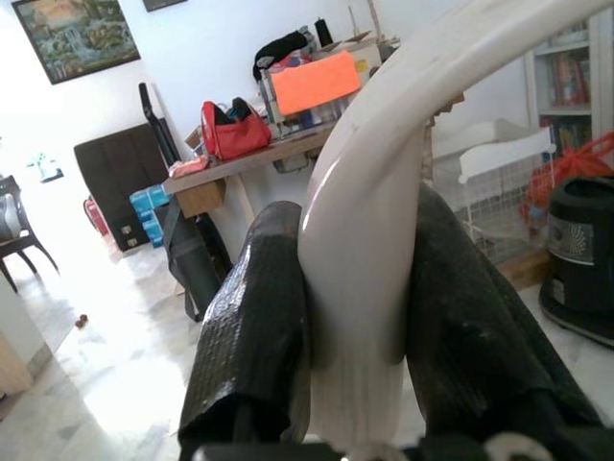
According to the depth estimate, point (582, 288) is 97.9 centimetres from the camera.
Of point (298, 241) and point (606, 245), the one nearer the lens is point (298, 241).
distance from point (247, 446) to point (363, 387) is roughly 2.8 centimetres
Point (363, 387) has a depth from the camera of 7.8 centimetres.
